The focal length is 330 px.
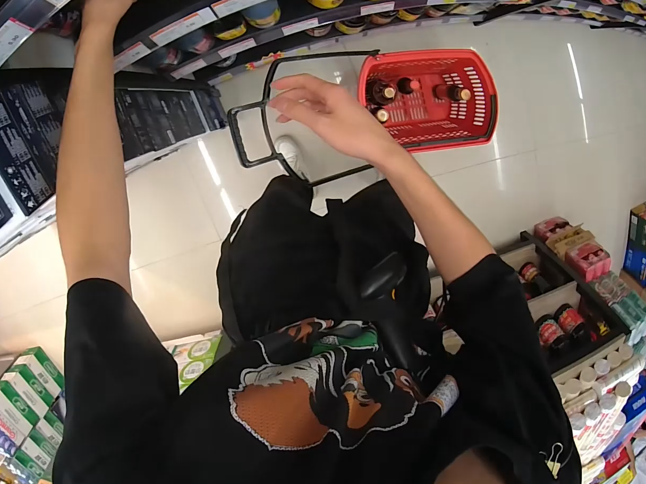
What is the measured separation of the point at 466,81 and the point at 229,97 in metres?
0.885

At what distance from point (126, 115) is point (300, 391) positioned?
0.610 m

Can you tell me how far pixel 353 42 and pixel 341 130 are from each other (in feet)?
3.134

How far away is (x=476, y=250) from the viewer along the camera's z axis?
13.57 inches

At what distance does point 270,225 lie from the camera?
59.5cm

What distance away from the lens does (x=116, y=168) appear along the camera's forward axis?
10.60 inches

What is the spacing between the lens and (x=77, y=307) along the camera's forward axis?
21.1 cm

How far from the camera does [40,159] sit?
27.3cm

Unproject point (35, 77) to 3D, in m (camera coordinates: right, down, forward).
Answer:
(-0.372, -0.240, 0.270)

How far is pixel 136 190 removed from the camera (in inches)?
52.98

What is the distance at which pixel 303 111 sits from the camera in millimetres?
339

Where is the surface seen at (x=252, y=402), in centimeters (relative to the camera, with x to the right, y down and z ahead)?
(-4.7, 11.4, 20.9)

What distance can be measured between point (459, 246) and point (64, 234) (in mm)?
407

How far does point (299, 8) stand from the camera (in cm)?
63.7

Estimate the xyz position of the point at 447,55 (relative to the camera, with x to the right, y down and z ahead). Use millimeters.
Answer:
(414, -579, 852)

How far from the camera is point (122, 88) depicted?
1.751ft
